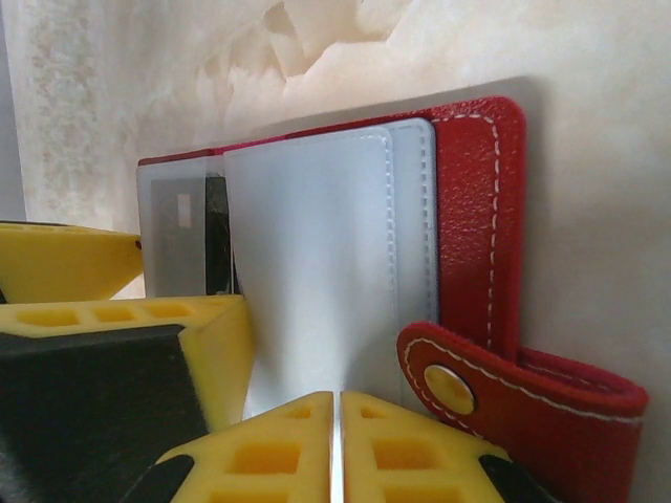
> What's the depth of the spot at pixel (0, 265) in this frame? Give it in meters.
It's roughly 0.155 m from the lens.
> What's the depth of the spot at pixel (331, 302) in this frame? Give it in meters.
It's roughly 0.095 m from the lens.
> What's the depth of the spot at pixel (217, 462) in this frame? Give it in meters.
It's roughly 0.062 m from the lens.
> What's the depth of the spot at pixel (276, 171) in this frame? Give it in meters.
It's roughly 0.101 m from the lens.
